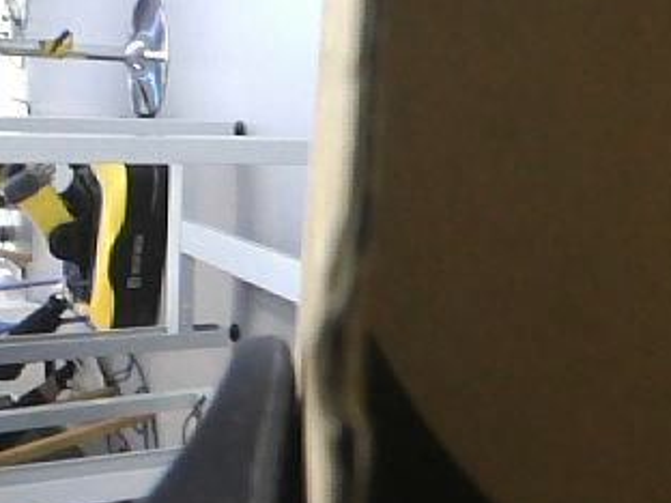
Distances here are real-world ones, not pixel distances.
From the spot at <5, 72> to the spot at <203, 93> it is 2.74 m.
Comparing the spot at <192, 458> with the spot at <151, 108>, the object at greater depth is the spot at <151, 108>.
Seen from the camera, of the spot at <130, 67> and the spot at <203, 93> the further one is the spot at <130, 67>.
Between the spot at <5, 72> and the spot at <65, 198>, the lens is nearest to the spot at <65, 198>.
